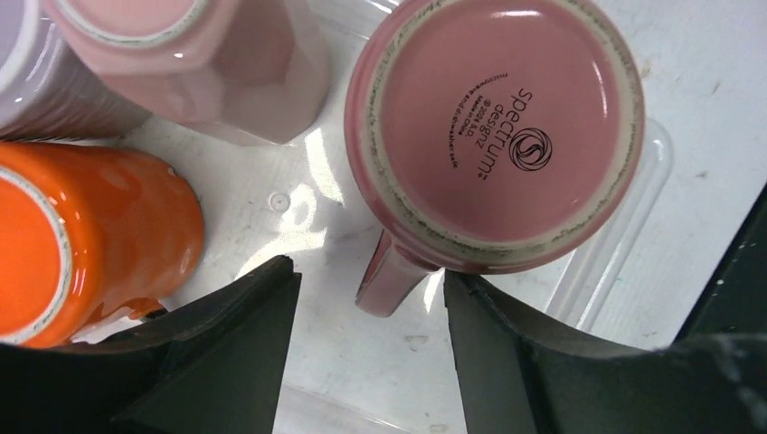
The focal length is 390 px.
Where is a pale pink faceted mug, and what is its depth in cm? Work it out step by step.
Position in the image: (497, 103)
Opposite edges: (350, 161), (641, 140)
Apparent span = √((641 - 350)² + (161 - 140)²) = 292 px
Actual span ≈ 8.0 cm
Depth = focal length · actual span / apparent span = 390 · 8.0 / 292 = 10.7 cm
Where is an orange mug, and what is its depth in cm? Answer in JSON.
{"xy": [102, 230], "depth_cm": 14.6}
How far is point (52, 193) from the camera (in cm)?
13.7
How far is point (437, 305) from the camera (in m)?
0.233
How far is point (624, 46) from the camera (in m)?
0.103
